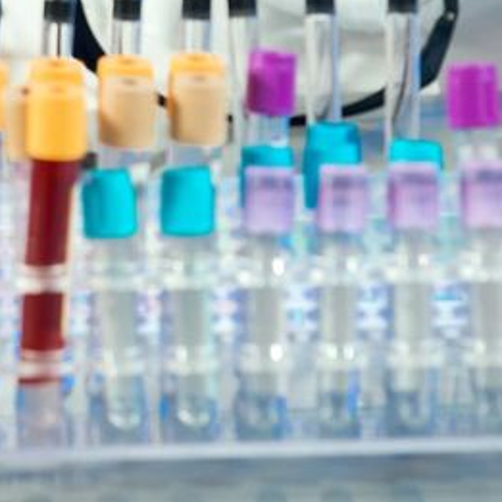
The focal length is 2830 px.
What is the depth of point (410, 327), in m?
0.890
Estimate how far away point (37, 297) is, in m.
0.878
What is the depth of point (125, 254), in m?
0.884
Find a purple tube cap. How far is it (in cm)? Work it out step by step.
Position in the image: (272, 83)
Endpoints: (268, 114), (274, 52)
Apparent span = sqrt((274 - 268)^2 + (114 - 52)^2) = 62 px
Actual span: about 2.0 cm
Distance from the camera = focal length * actual span / apparent span = 2830 * 2.0 / 62 = 91.3 cm
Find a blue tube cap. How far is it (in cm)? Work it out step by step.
Position in the image: (327, 152)
Endpoints: (306, 204), (347, 124)
Apparent span = sqrt((347 - 306)^2 + (204 - 124)^2) = 90 px
Actual span: about 3.0 cm
Distance from the camera = focal length * actual span / apparent span = 2830 * 3.0 / 90 = 94.3 cm
